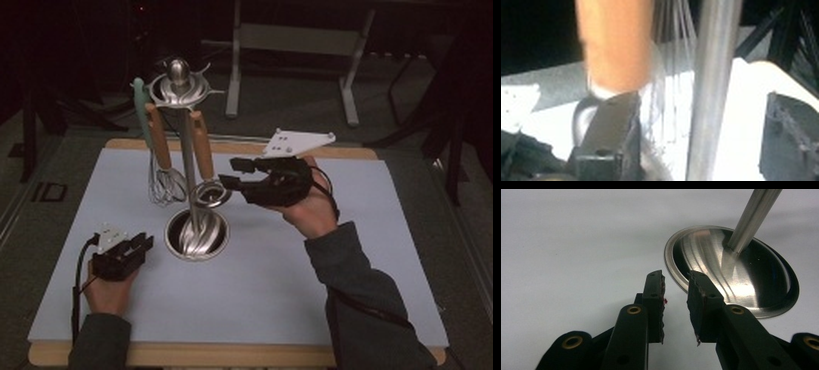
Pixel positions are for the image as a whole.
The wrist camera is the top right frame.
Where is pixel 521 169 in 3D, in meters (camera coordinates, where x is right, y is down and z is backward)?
(-0.123, 0.070, -0.349)

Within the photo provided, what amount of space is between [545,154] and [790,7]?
123.3cm

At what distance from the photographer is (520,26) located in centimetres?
126.7

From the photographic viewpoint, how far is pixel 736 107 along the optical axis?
1.752 ft

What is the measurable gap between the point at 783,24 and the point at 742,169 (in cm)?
112.3

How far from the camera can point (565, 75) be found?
143.4 centimetres

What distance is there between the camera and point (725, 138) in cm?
48.7

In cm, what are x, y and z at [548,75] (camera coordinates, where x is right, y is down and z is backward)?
(-40.2, -5.4, -143.0)

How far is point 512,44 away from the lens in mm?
1294

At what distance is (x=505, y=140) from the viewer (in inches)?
12.72

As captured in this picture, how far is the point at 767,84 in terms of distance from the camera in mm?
578

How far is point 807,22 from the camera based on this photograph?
1439 millimetres

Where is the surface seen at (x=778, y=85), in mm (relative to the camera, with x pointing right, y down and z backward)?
(178, -6, -591)

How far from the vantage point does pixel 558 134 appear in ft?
1.605

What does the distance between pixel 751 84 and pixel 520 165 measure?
0.352 metres
